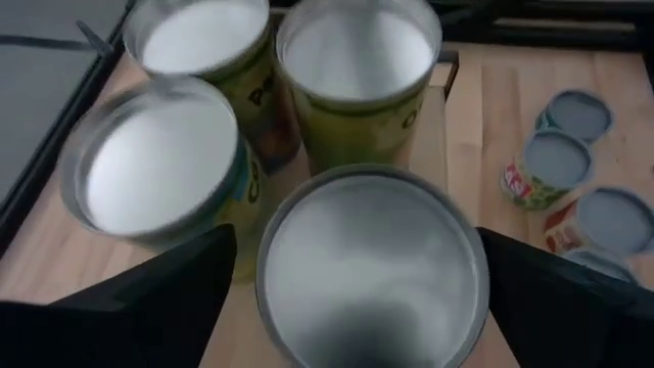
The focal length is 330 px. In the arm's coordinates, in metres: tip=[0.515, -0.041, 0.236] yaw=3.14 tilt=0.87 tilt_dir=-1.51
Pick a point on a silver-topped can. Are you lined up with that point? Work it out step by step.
Silver-topped can: at (370, 268)
Where the gripper would land if lowered straight down: (359, 244)
Gap right in the picture ≈ 0.002 m
Gap up in the picture ≈ -0.011 m
Picture right, in the arm's axes = (cos(yaw), sin(yaw)) = (cos(3.14), sin(3.14)) = (-1.000, 0.002)
Picture up, in the arm's axes = (-sin(yaw), cos(yaw)) = (-0.002, -1.000)
Move = gap right × picture right + gap up × picture up = 0.002 × (-1.000, 0.002) + (-0.011) × (-0.002, -1.000) = (-0.002, 0.011) m
New position = tip + move = (0.515, -0.041) + (-0.002, 0.011) = (0.513, -0.030) m
Length of the move = √((-0.002)² + 0.011²) = 0.011 m
Lined up (within 0.02 m)? 0.011 < 0.02, so yes
